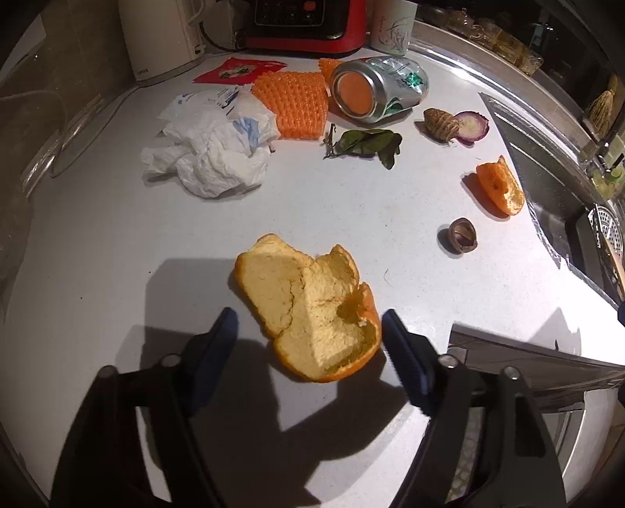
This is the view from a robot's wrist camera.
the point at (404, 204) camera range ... 16.3cm
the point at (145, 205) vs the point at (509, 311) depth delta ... 3.1cm
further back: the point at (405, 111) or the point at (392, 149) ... the point at (405, 111)
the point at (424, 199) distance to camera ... 16.6cm
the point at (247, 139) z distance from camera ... 14.3cm
